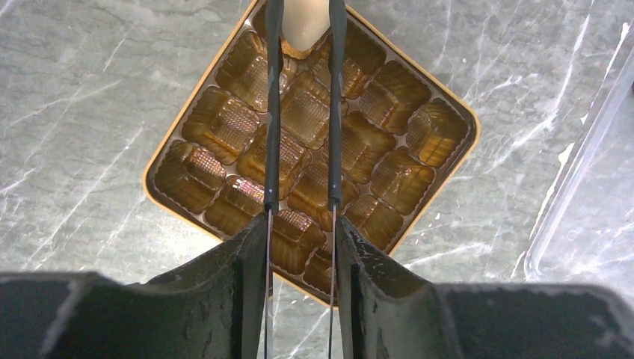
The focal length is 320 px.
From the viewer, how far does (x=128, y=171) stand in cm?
26.8

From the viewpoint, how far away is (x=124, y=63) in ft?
0.830

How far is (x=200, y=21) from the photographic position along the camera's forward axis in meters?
0.253

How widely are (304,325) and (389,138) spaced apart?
0.195m

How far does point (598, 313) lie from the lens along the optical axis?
0.032 meters

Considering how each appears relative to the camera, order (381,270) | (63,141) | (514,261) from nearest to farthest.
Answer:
(381,270) < (63,141) < (514,261)

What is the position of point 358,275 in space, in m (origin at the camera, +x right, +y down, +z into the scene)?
(0.010, 0.023, 0.080)

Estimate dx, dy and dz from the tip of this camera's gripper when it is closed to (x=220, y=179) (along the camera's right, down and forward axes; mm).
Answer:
(-61, -19, 80)

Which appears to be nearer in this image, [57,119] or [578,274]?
[57,119]

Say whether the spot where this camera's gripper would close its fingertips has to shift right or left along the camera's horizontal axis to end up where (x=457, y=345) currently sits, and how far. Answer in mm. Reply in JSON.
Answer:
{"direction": "right", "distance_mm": 20}

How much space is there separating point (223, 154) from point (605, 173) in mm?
359

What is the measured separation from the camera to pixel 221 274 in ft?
0.259

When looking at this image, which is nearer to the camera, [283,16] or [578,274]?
[283,16]

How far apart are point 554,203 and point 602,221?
0.060m

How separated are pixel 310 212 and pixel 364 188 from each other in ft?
0.163

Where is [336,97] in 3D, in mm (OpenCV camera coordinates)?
(11, -43, 164)

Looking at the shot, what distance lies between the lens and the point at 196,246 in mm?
286

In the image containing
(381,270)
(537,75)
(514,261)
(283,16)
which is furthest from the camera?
(514,261)

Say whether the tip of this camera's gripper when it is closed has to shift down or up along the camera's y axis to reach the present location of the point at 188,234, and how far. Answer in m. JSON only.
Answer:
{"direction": "down", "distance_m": 0.029}

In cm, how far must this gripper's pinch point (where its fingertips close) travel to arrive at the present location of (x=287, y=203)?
11.0

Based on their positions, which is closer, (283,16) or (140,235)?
(283,16)

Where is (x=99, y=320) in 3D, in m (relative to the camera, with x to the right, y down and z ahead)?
(-0.026, 0.017, 0.038)

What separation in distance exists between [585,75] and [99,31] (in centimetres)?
41.7

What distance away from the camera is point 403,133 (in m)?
0.244

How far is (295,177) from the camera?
26.2 centimetres

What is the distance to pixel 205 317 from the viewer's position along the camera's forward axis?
65 millimetres

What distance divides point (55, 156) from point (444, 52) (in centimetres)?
33.6
